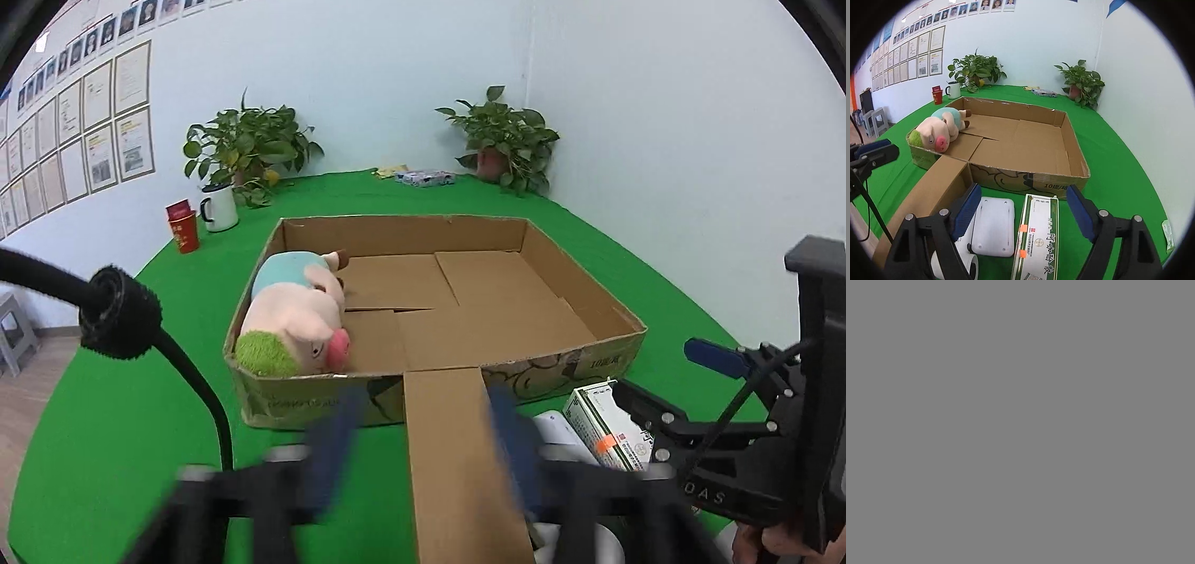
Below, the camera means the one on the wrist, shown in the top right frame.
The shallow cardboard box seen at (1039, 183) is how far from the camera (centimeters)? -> Somewhere near 23.2 centimeters.
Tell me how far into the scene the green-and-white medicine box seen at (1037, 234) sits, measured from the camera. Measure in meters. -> Close to 0.165 meters.
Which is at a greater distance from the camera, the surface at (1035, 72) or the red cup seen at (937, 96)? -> The surface at (1035, 72) is farther.
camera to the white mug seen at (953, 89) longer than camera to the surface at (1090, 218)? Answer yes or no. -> yes
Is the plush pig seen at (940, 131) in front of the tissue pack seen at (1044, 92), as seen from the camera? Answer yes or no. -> yes
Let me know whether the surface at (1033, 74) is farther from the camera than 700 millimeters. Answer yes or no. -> yes
